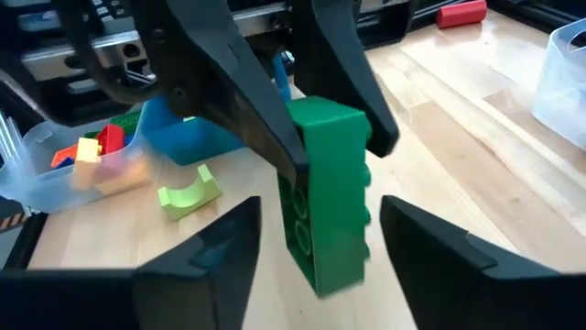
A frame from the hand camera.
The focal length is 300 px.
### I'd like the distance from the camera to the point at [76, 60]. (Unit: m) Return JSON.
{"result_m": 0.112}

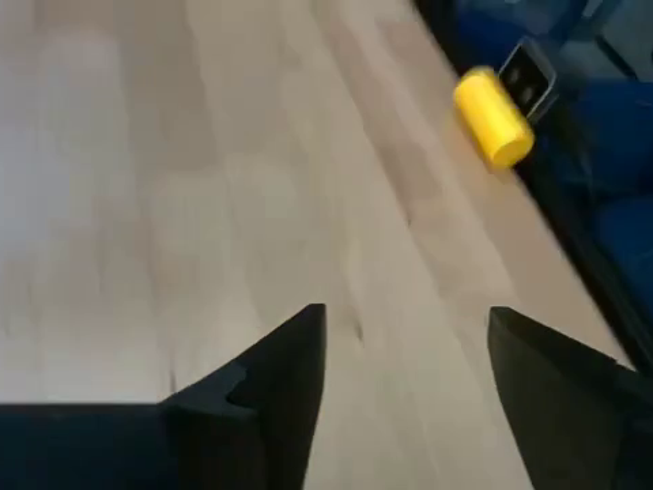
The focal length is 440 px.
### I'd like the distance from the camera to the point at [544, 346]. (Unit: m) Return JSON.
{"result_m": 0.077}

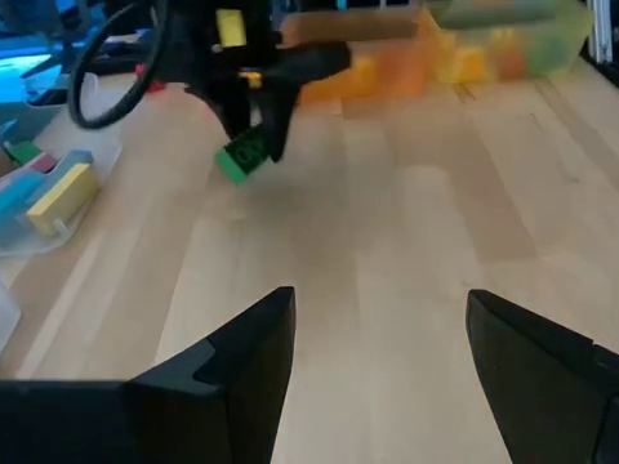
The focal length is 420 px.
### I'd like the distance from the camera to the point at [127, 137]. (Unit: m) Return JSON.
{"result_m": 0.514}

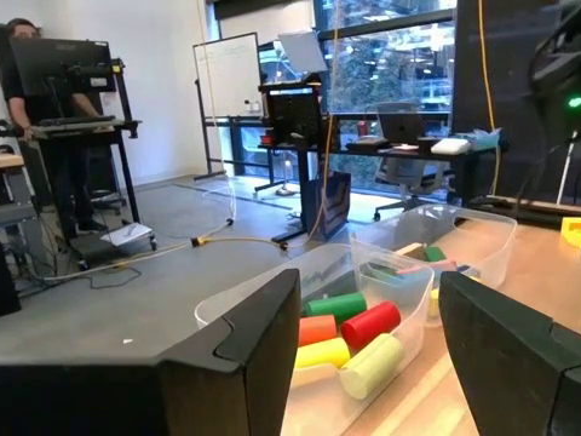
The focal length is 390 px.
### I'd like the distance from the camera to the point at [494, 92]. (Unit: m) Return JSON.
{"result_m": 2.743}

